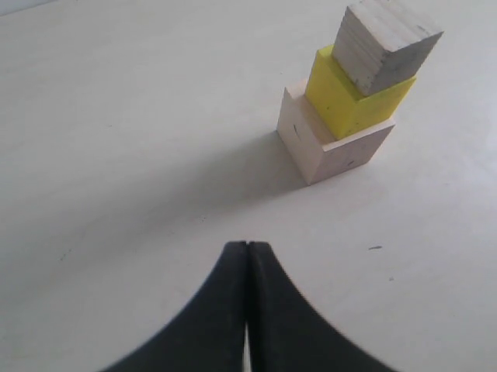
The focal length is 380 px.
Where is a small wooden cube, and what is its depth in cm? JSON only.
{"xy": [321, 156], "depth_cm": 35.8}
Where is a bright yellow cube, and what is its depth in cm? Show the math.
Location: (347, 111)
Edges: (309, 82), (391, 114)
Apparent size = sqrt((391 - 309)^2 + (114 - 82)^2) = 88 px
Real size: about 8.0 cm
Depth = focal length * real size / apparent size = 380 * 8.0 / 88 = 34.5 cm
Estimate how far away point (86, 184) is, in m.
0.41
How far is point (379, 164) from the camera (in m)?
0.43
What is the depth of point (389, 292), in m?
0.37
